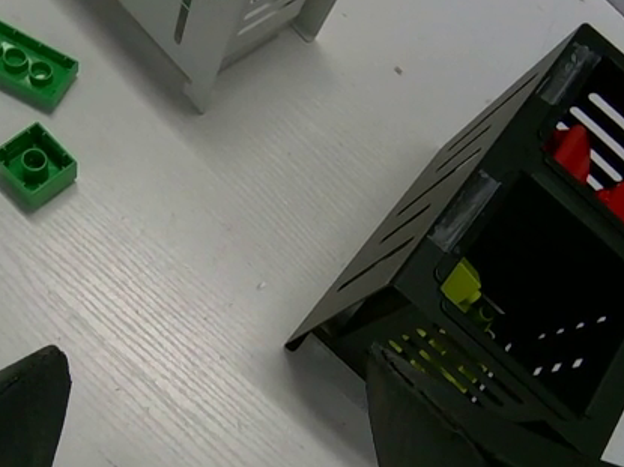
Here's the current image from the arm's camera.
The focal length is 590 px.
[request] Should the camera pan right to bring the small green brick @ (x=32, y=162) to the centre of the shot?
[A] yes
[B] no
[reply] [B] no
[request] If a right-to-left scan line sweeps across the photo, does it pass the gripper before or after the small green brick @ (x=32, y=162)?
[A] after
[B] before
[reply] [B] before
